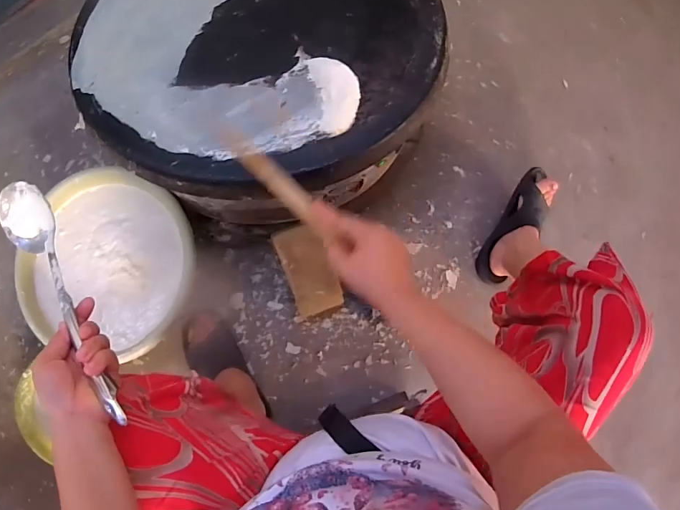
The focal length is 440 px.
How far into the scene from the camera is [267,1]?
57.7 centimetres

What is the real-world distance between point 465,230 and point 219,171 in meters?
0.533

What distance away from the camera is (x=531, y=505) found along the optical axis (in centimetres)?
21.6

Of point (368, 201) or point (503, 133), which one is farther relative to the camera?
point (503, 133)

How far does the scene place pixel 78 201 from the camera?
0.680 metres

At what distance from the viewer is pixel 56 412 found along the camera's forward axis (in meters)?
0.291

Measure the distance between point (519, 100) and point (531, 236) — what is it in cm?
38.2

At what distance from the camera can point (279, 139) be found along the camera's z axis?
1.751ft

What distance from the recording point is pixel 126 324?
676mm

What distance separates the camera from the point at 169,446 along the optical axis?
1.212ft

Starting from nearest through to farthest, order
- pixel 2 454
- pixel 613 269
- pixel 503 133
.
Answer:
pixel 613 269, pixel 2 454, pixel 503 133

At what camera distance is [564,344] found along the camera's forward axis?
46.9 centimetres

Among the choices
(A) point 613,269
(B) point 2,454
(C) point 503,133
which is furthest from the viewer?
(C) point 503,133

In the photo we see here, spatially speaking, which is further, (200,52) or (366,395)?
(366,395)

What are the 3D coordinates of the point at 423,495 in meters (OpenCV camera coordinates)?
(0.070, 0.171, 0.283)

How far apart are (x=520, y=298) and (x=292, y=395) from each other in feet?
1.398

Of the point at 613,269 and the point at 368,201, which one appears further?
the point at 368,201

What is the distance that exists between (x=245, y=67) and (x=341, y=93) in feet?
0.449

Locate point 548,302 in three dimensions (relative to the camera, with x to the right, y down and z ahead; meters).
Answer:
(0.288, 0.064, 0.550)

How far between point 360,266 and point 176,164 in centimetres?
27.0

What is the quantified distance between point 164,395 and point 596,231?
3.224 ft

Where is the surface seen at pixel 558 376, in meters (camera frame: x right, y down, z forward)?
(0.259, 0.137, 0.452)

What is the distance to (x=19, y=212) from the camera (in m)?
0.436
